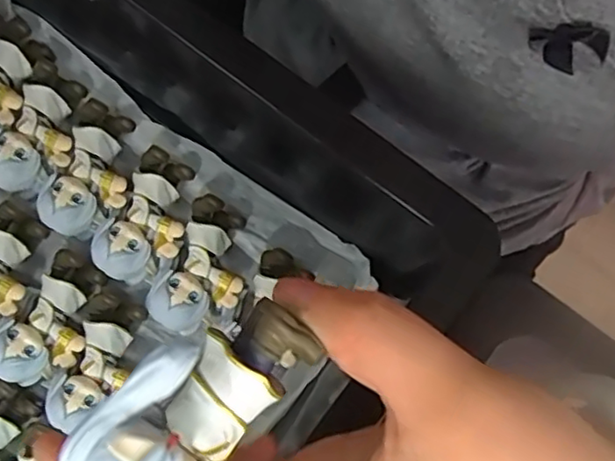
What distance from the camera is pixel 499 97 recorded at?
26.0 cm

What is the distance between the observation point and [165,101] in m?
0.31

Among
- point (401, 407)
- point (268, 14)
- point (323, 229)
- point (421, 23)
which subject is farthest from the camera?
point (268, 14)

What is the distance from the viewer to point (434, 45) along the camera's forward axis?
266 mm

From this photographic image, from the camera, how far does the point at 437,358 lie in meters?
0.13

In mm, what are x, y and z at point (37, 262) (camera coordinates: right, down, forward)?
(-131, 16, 285)

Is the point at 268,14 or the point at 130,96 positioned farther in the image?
the point at 268,14

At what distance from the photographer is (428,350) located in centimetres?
12.7

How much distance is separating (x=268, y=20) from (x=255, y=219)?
0.19 meters

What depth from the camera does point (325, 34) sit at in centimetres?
40.3

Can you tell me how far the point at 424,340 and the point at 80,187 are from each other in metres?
0.20

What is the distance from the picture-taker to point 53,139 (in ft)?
0.91

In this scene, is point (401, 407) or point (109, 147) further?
point (109, 147)

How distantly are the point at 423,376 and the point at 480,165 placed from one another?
0.952 feet

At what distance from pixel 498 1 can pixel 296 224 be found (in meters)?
0.12

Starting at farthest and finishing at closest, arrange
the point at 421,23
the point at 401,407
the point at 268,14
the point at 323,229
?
the point at 268,14
the point at 323,229
the point at 421,23
the point at 401,407

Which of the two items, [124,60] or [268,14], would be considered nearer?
[124,60]

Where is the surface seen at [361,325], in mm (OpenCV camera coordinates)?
(11, 21, 131)

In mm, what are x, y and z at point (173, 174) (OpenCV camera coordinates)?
(-65, -26, 295)

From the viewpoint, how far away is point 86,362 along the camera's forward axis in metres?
0.26

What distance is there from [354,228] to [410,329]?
0.18m

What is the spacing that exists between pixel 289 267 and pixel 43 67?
0.494 feet

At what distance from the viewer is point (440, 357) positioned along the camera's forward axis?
0.13 metres
